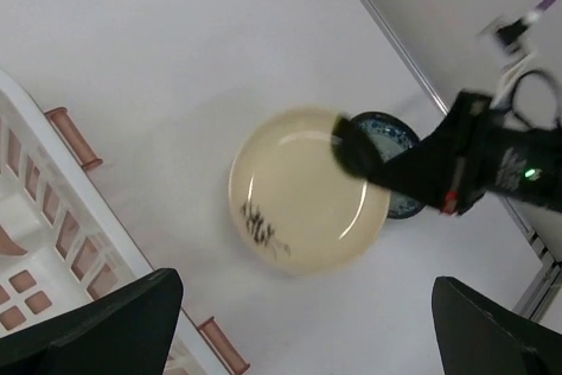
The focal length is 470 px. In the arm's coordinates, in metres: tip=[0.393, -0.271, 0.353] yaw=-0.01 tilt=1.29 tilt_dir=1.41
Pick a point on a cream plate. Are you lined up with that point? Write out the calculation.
Cream plate: at (307, 216)
Where the gripper would land, going straight down: (183, 341)
Error right in the image ~ 0.115 m
Error up in the image ~ 0.131 m
Image right, in the arm's axes = (cos(yaw), sin(yaw)) = (cos(-0.01), sin(-0.01)) = (1.000, -0.010)
Image up, in the arm's axes = (-sin(yaw), cos(yaw)) = (0.010, 1.000)
Move = error right * image right + error up * image up = 0.115 * (1.000, -0.010) + 0.131 * (0.010, 1.000) = (0.116, 0.130) m
Target = tip + move = (0.393, -0.271) + (0.116, 0.130) = (0.509, -0.141) m
Length of the move = sqrt(0.116**2 + 0.130**2) = 0.174 m
Lined up (within 0.02 m)? 0.174 >= 0.02, so no
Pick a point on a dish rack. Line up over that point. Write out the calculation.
Dish rack: at (36, 248)
Where the gripper would land, going straight down: (183, 341)
Error right in the image ~ -0.103 m
Error up in the image ~ 0.084 m
Image right, in the arm's axes = (cos(yaw), sin(yaw)) = (cos(-0.01), sin(-0.01)) = (1.000, -0.010)
Image up, in the arm's axes = (-sin(yaw), cos(yaw)) = (0.010, 1.000)
Move = error right * image right + error up * image up = -0.103 * (1.000, -0.010) + 0.084 * (0.010, 1.000) = (-0.102, 0.085) m
Target = tip + move = (0.393, -0.271) + (-0.102, 0.085) = (0.291, -0.186) m
Length of the move = sqrt((-0.102)**2 + 0.085**2) = 0.133 m
Lined up before moving (within 0.02 m)? 0.133 >= 0.02, so no
